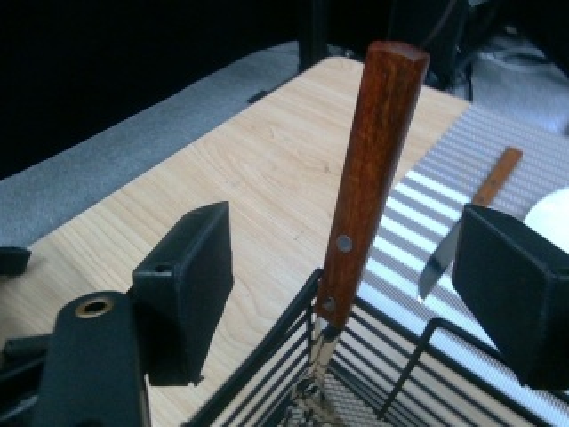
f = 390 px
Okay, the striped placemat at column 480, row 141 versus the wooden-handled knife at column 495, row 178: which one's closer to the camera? The wooden-handled knife
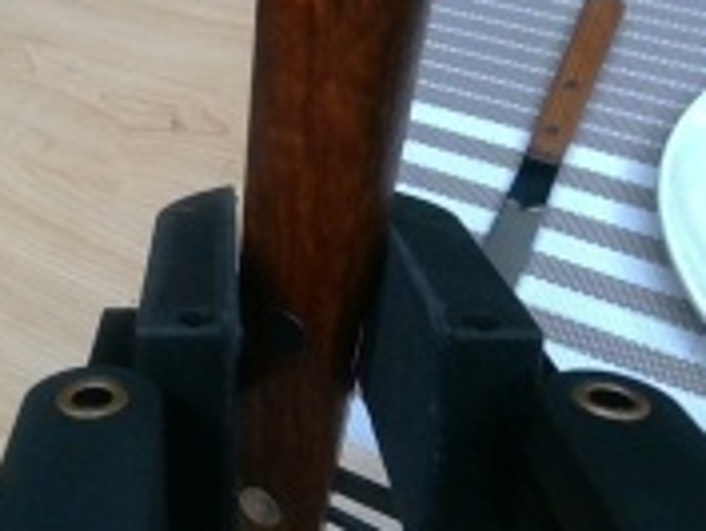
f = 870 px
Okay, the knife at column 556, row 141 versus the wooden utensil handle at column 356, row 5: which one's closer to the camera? The wooden utensil handle
